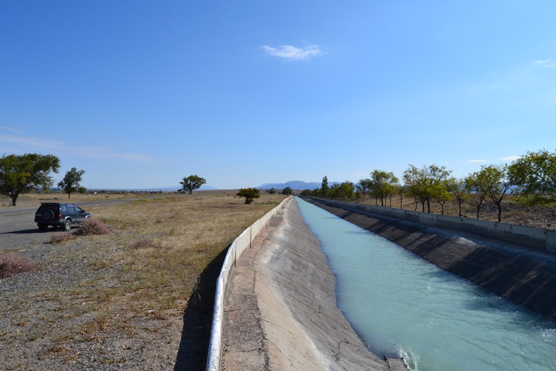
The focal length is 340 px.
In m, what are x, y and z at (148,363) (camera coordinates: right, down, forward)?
(-2.15, 2.94, 5.56)

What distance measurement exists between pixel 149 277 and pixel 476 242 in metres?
21.5

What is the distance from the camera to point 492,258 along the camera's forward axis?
19547mm

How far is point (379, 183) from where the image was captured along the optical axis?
7169 cm

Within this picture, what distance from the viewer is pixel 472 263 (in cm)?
2023

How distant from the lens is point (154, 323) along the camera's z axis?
731 cm

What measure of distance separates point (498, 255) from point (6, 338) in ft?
72.5

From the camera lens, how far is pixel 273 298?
34.1 ft

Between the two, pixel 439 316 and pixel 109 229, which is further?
pixel 109 229

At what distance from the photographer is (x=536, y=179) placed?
23.5m

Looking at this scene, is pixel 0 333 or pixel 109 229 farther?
pixel 109 229

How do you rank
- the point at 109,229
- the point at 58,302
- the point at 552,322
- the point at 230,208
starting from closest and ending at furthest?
the point at 58,302, the point at 552,322, the point at 109,229, the point at 230,208

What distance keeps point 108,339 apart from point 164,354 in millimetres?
1348

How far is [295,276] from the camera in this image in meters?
16.4

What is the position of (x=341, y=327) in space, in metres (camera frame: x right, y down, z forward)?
(2.20, 4.86, 11.52)

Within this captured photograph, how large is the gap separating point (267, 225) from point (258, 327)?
2239 cm

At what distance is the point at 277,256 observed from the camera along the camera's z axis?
59.2 feet

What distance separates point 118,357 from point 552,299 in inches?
631

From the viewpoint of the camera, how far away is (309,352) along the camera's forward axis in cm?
754

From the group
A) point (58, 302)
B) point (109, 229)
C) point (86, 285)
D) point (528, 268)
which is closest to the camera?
point (58, 302)

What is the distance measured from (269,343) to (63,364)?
138 inches

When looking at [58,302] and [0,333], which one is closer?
[0,333]

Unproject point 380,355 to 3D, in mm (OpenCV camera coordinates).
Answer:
(3015, 4968, 9836)
